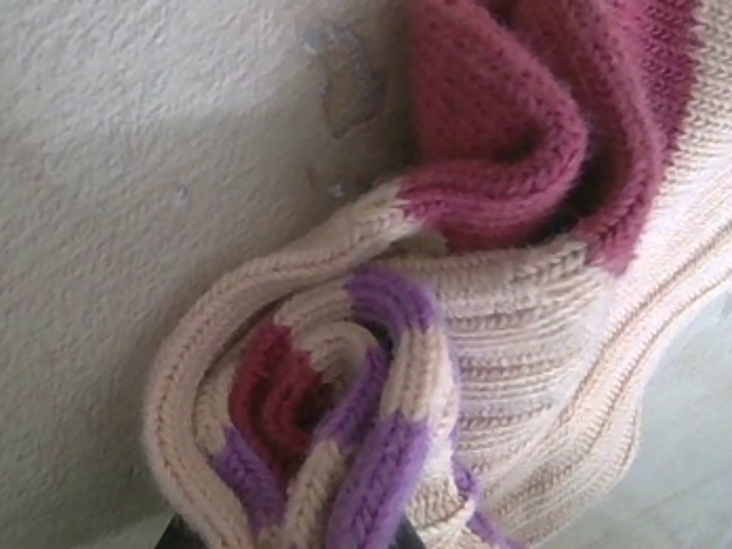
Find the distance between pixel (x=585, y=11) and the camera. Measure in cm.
~9cm
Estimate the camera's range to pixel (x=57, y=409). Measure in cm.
~8cm
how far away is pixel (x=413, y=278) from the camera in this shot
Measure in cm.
~9cm
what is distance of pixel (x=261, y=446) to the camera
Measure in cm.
~8cm
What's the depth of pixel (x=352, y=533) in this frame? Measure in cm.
~7cm
